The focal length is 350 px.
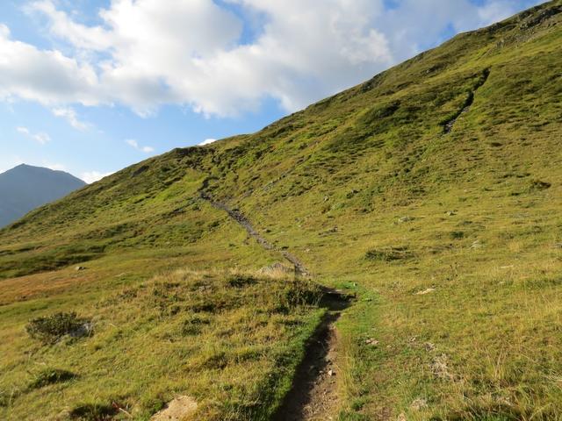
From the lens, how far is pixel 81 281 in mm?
38625

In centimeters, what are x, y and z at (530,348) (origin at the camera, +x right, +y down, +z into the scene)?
(602, 333, 848)

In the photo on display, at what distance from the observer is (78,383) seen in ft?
35.3

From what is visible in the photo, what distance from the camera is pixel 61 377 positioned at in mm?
11344

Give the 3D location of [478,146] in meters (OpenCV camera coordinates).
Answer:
(28.59, -9.36, 51.06)

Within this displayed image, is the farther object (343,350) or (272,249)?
(272,249)

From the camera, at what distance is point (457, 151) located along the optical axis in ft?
169

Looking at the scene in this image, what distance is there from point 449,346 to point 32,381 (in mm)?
12761

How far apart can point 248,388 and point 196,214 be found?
6468cm

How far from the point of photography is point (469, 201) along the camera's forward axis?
119 feet

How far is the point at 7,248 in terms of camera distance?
7094 cm

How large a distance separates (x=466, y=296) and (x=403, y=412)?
7720 millimetres

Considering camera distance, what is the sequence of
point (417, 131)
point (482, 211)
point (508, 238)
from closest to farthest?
point (508, 238)
point (482, 211)
point (417, 131)

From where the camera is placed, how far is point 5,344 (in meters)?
18.3

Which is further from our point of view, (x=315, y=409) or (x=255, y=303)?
(x=255, y=303)

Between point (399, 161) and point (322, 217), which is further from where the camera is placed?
point (399, 161)

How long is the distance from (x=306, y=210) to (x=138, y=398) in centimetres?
4175

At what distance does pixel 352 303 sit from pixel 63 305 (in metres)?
26.6

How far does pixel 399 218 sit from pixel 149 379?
29866 mm

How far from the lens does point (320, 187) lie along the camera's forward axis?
56.9 metres

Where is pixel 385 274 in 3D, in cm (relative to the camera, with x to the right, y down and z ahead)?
(615, 373, 2064)

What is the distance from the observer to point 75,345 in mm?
14719

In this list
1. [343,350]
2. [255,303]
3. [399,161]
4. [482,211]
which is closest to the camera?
[343,350]
